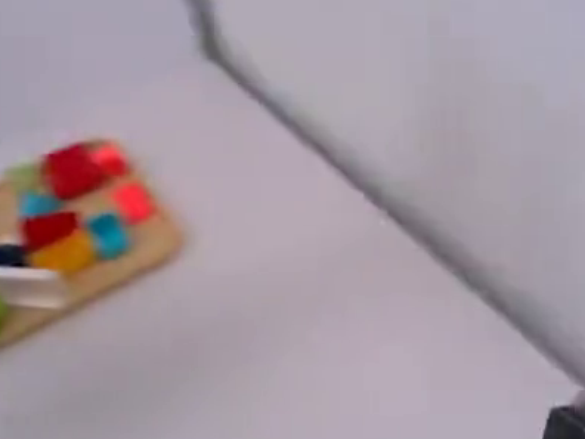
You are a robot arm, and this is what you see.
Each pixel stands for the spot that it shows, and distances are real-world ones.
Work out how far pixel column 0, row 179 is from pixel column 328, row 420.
560 millimetres
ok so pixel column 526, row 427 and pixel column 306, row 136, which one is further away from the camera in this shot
Pixel column 306, row 136
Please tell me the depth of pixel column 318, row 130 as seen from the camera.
723 millimetres
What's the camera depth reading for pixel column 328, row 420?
443 millimetres
